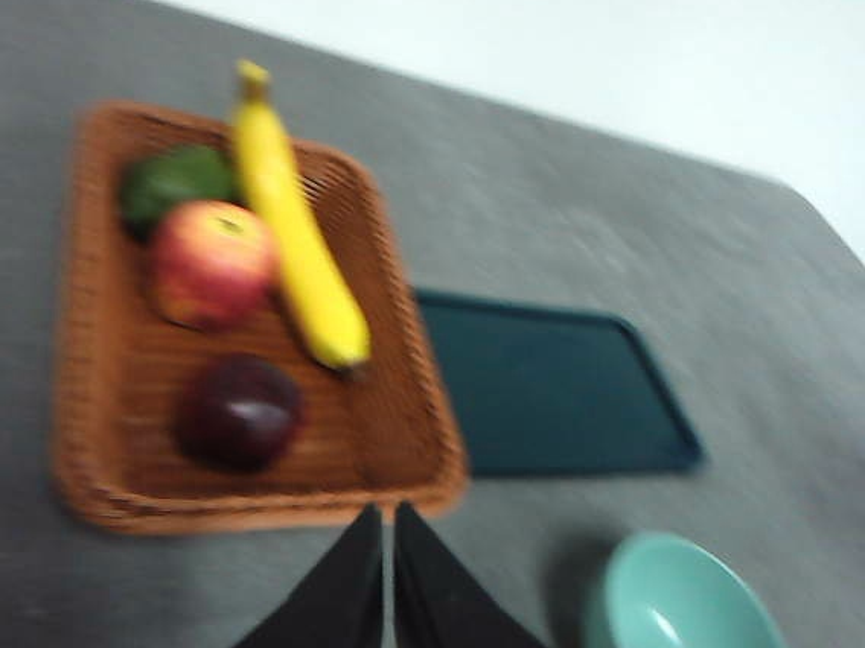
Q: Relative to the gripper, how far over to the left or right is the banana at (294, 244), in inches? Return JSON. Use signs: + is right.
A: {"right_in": -2.3}
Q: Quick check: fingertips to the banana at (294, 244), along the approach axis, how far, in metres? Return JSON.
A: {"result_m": 0.320}
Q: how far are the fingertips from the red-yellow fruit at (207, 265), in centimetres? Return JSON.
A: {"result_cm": 27.3}
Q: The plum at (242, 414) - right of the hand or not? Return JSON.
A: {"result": false}
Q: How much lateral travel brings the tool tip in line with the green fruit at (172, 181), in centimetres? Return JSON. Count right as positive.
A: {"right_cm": -12.8}
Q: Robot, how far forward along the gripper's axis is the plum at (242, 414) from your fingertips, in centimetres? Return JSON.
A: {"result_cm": 18.7}
